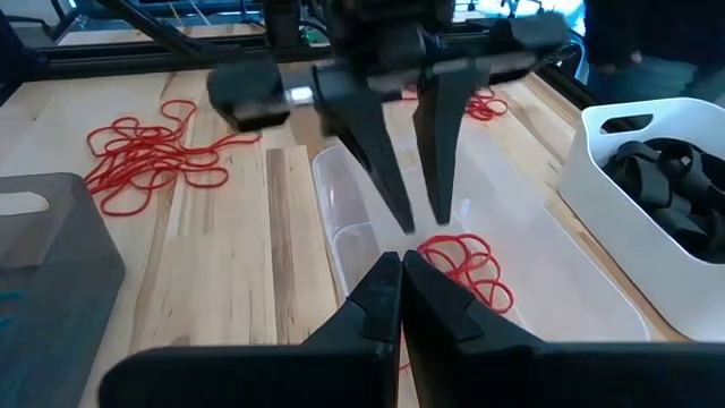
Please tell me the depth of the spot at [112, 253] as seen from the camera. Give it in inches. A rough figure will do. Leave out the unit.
10

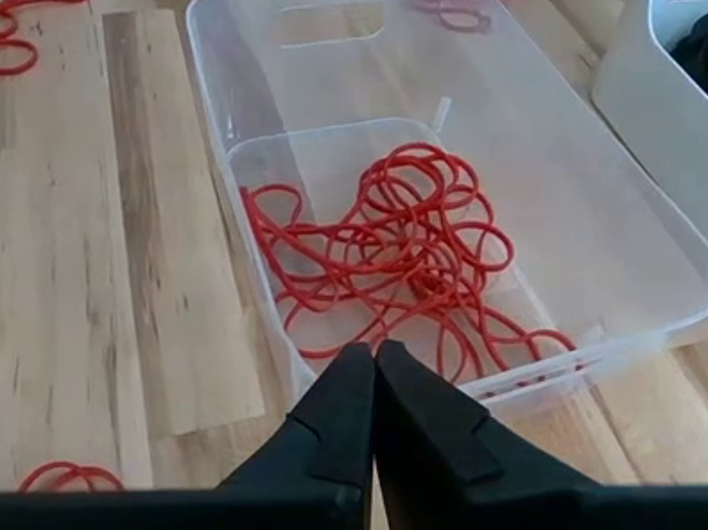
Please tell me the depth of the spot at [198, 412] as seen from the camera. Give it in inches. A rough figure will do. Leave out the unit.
9

